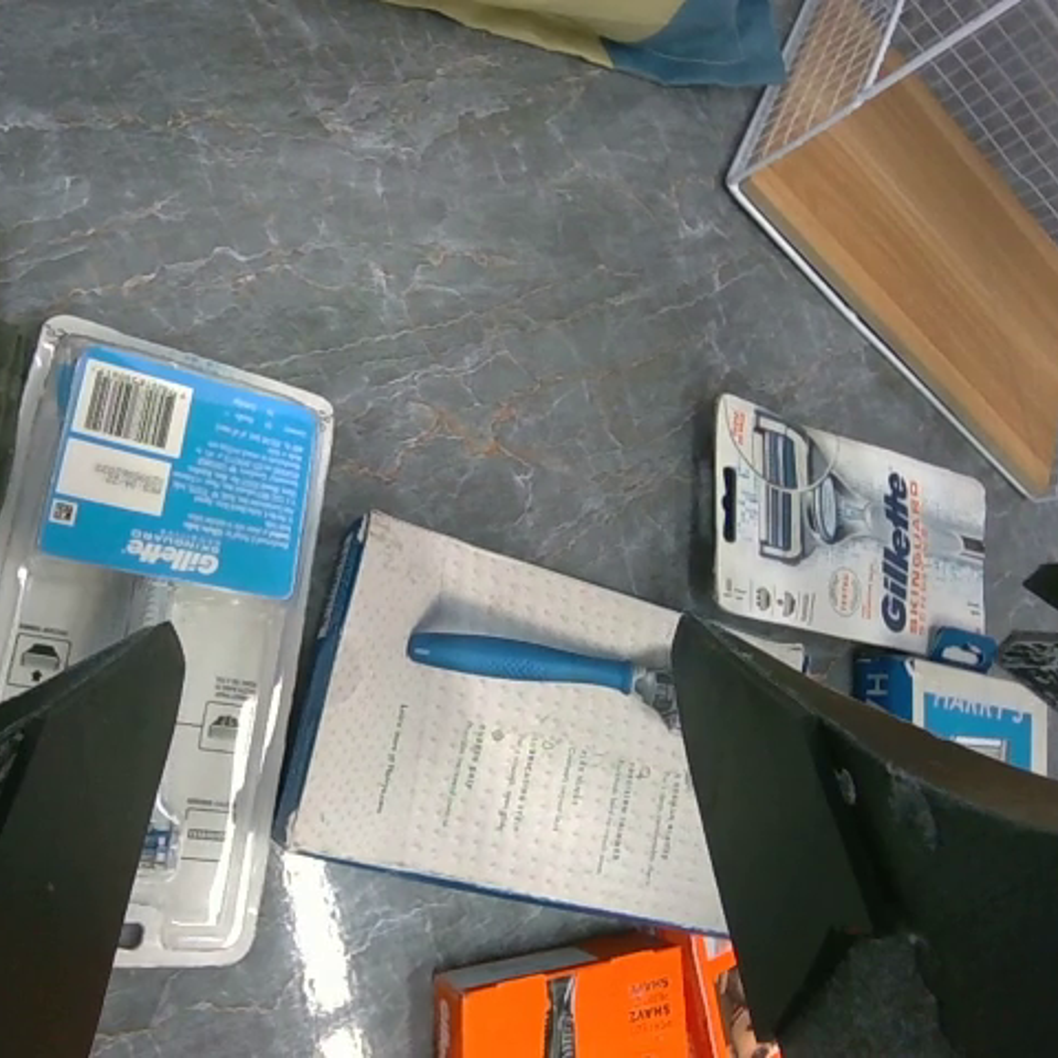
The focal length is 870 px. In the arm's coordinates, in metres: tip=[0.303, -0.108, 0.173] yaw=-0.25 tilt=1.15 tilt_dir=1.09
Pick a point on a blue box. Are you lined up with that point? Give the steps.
Blue box: at (532, 739)
Going straight down, the gripper lands at: (210, 678)
Error right in the picture ≈ 0.101 m
Error up in the picture ≈ -0.021 m
Picture right, in the arm's axes = (cos(yaw), sin(yaw)) = (cos(-0.25), sin(-0.25)) = (0.969, -0.247)
Picture up, in the arm's axes = (-sin(yaw), cos(yaw)) = (0.247, 0.969)
Move = error right * picture right + error up * picture up = 0.101 * (0.969, -0.247) + (-0.021) * (0.247, 0.969) = (0.093, -0.045) m
Goal = tip + move = (0.303, -0.108) + (0.093, -0.045) = (0.396, -0.153) m
Length of the move = sqrt(0.093^2 + (-0.045)^2) = 0.103 m
Lined up (within 0.02 m)? 0.103 >= 0.02, so no
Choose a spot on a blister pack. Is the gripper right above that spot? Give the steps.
Blister pack: at (146, 598)
Going straight down, the gripper lands at: (210, 678)
Error right in the picture ≈ -0.023 m
Error up in the picture ≈ 0.025 m
Picture right, in the arm's axes = (cos(yaw), sin(yaw)) = (cos(-0.25), sin(-0.25)) = (0.969, -0.247)
Picture up, in the arm's axes = (-sin(yaw), cos(yaw)) = (0.247, 0.969)
Move = error right * picture right + error up * picture up = -0.023 * (0.969, -0.247) + 0.025 * (0.247, 0.969) = (-0.016, 0.030) m
Goal = tip + move = (0.303, -0.108) + (-0.016, 0.030) = (0.287, -0.078) m
Length of the move = sqrt((-0.016)^2 + 0.030^2) = 0.034 m
Lined up (within 0.02 m)? 0.034 >= 0.02, so no
